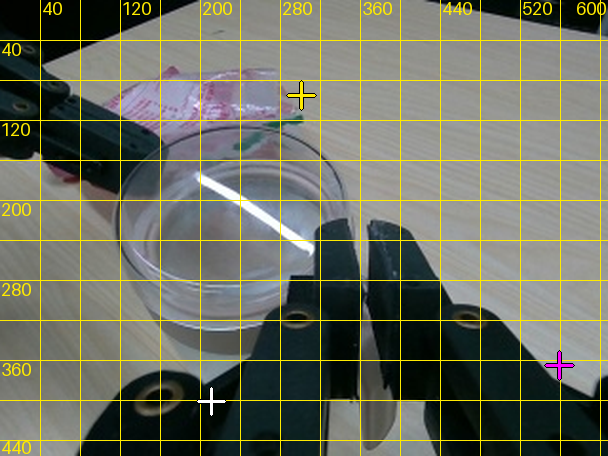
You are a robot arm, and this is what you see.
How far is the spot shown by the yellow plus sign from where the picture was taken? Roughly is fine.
38 cm
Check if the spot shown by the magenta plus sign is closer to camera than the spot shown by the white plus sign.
no
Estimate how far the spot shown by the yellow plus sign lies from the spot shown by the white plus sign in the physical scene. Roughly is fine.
35 cm
